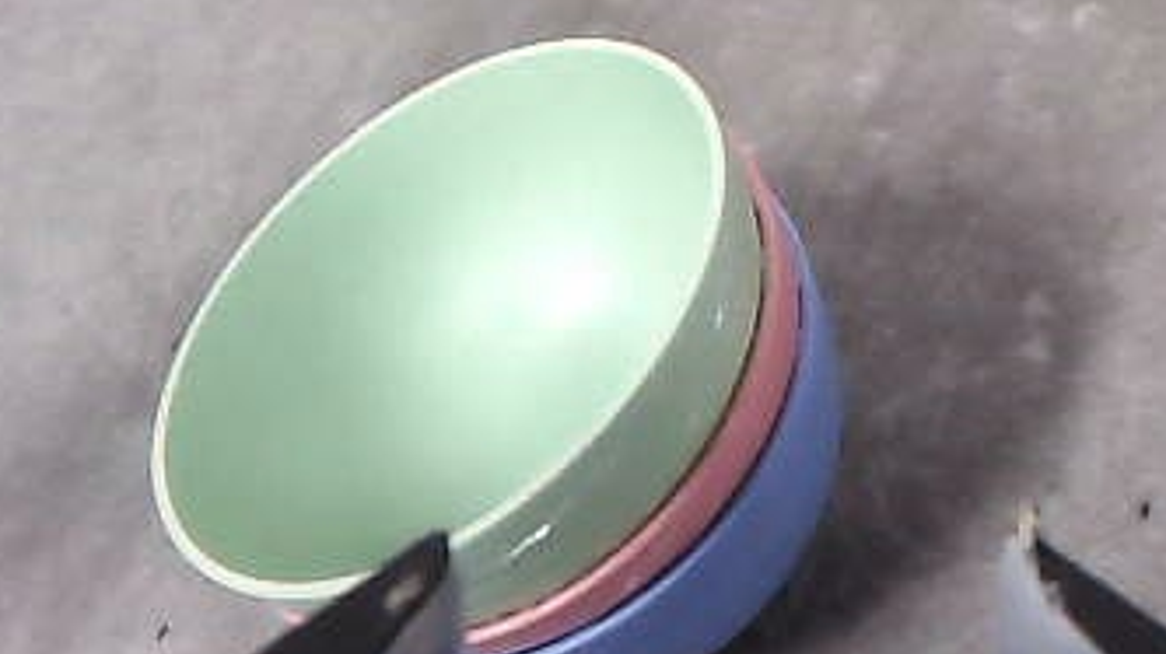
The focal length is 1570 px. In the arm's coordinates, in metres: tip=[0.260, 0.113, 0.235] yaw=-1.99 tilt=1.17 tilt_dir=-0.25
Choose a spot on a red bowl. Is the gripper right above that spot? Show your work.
Red bowl: at (768, 396)
Spot straight below the gripper: below the image
Offset right in the image ≈ -0.048 m
Offset up in the image ≈ 0.139 m
Image right, in the arm's axes = (cos(yaw), sin(yaw)) = (cos(-1.99), sin(-1.99)) = (-0.407, -0.913)
Image up, in the arm's axes = (-sin(yaw), cos(yaw)) = (0.913, -0.407)
Move = offset right × image right + offset up × image up = -0.048 × (-0.407, -0.913) + 0.139 × (0.913, -0.407) = (0.146, -0.013) m
New position = tip + move = (0.260, 0.113) + (0.146, -0.013) = (0.406, 0.100) m
Length of the move = √(0.146² + (-0.013)²) = 0.147 m
Lined up (within 0.02 m)? 0.147 ≥ 0.02, so no
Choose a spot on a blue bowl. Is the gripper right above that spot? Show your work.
Blue bowl: at (740, 543)
Spot straight below the gripper: below the image
Offset right in the image ≈ -0.061 m
Offset up in the image ≈ 0.118 m
Image right, in the arm's axes = (cos(yaw), sin(yaw)) = (cos(-1.99), sin(-1.99)) = (-0.407, -0.913)
Image up, in the arm's axes = (-sin(yaw), cos(yaw)) = (0.913, -0.407)
Move = offset right × image right + offset up × image up = -0.061 × (-0.407, -0.913) + 0.118 × (0.913, -0.407) = (0.133, 0.008) m
New position = tip + move = (0.260, 0.113) + (0.133, 0.008) = (0.393, 0.121) m
Length of the move = √(0.133² + 0.008²) = 0.133 m
Lined up (within 0.02 m)? 0.133 ≥ 0.02, so no
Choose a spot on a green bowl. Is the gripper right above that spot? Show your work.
Green bowl: at (460, 309)
Spot straight below the gripper: below the image
Offset right in the image ≈ -0.143 m
Offset up in the image ≈ 0.213 m
Image right, in the arm's axes = (cos(yaw), sin(yaw)) = (cos(-1.99), sin(-1.99)) = (-0.407, -0.913)
Image up, in the arm's axes = (-sin(yaw), cos(yaw)) = (0.913, -0.407)
Move = offset right × image right + offset up × image up = -0.143 × (-0.407, -0.913) + 0.213 × (0.913, -0.407) = (0.253, 0.044) m
New position = tip + move = (0.260, 0.113) + (0.253, 0.044) = (0.513, 0.157) m
Length of the move = √(0.253² + 0.044²) = 0.257 m
Lined up (within 0.02 m)? 0.257 ≥ 0.02, so no
